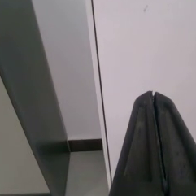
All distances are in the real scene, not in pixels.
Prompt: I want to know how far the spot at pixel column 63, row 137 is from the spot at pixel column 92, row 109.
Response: The direct distance between the spot at pixel column 63, row 137 and the spot at pixel column 92, row 109 works out to 6.7 in.

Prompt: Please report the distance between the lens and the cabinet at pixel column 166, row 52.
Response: In camera coordinates, the cabinet at pixel column 166, row 52 has a depth of 21.1 in.

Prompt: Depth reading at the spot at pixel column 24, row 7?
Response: The estimated depth of the spot at pixel column 24, row 7 from the camera is 28.8 in.

